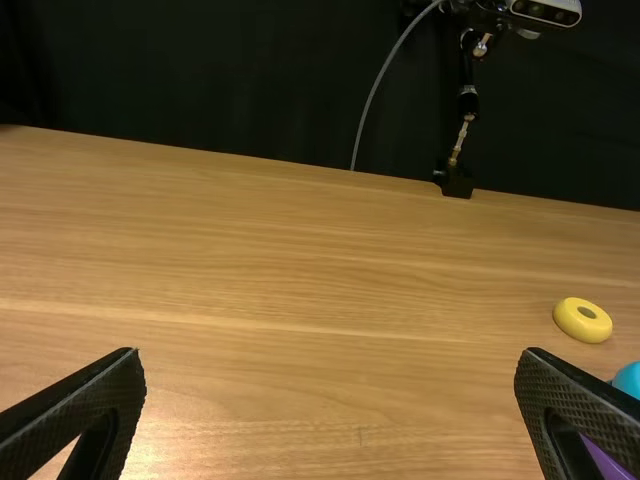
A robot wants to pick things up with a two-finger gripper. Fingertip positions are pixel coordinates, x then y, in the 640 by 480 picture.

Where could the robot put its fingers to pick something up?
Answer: [[543, 303], [617, 347]]

